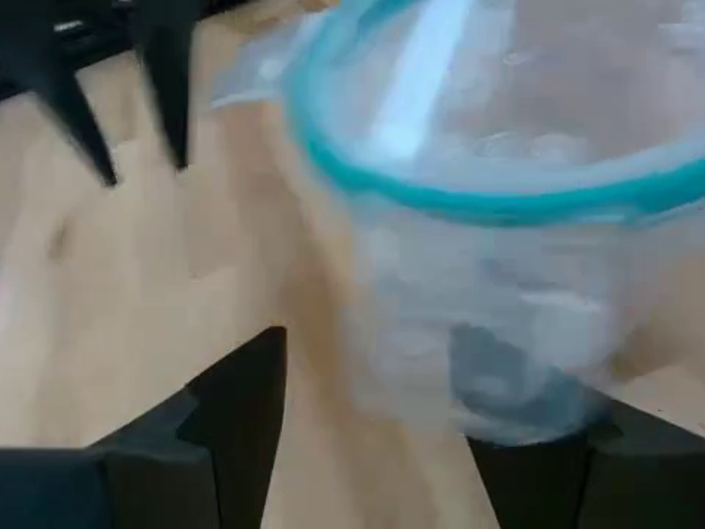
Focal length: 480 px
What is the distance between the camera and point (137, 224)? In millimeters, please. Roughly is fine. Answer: 264
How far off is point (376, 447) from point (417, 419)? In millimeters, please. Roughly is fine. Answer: 16
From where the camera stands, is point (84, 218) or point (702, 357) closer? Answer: point (702, 357)
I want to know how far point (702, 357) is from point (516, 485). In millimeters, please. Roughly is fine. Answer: 110
